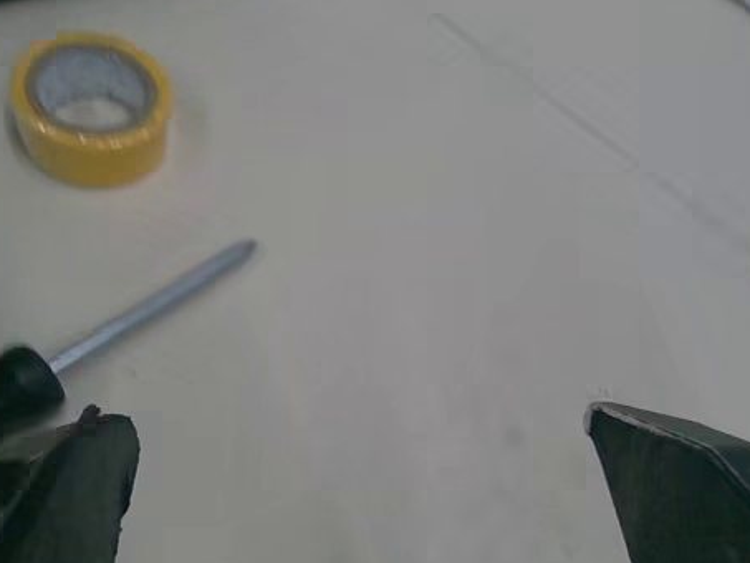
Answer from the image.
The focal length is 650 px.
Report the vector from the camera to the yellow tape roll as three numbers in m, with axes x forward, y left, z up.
0.202, 0.071, 0.081
